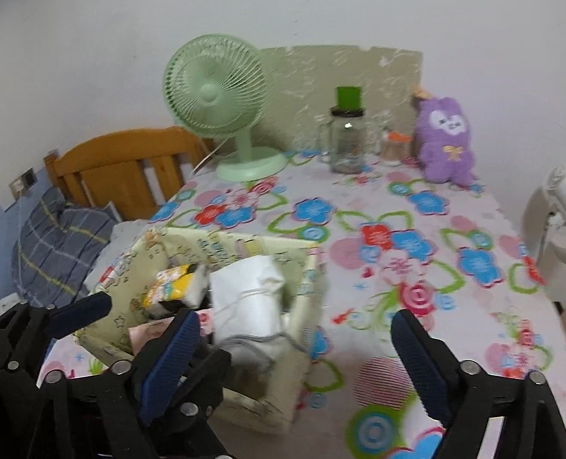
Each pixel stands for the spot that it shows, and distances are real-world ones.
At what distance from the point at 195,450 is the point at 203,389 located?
0.107 feet

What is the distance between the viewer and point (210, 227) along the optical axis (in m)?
0.448

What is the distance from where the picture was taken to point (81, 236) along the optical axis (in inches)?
29.90

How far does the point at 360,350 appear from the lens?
243mm

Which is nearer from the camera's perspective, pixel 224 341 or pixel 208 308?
pixel 224 341

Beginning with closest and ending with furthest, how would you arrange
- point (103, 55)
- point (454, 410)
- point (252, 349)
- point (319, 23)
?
point (454, 410)
point (252, 349)
point (319, 23)
point (103, 55)

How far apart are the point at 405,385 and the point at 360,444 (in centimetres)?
7.3

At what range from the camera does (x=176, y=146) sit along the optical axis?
28.61 inches

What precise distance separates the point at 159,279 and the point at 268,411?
20.0 cm

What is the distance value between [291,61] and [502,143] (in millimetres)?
606

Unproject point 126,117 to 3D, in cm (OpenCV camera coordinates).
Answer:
(-52.6, -37.7, 72.6)

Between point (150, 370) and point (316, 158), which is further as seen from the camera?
point (316, 158)

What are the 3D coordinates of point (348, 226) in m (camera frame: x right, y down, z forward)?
(0.101, -0.005, 0.408)

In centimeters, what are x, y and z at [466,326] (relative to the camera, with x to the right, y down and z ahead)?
(21.1, 11.0, 23.9)

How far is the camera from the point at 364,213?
0.437m

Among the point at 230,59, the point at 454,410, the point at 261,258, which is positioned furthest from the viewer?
the point at 230,59

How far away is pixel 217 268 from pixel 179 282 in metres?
0.048

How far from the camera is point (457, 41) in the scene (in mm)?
413

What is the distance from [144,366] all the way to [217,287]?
0.542ft

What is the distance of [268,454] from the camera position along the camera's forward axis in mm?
167

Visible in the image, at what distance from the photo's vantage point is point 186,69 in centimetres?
40.3

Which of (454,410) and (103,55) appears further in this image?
(103,55)

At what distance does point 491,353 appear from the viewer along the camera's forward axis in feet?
0.664
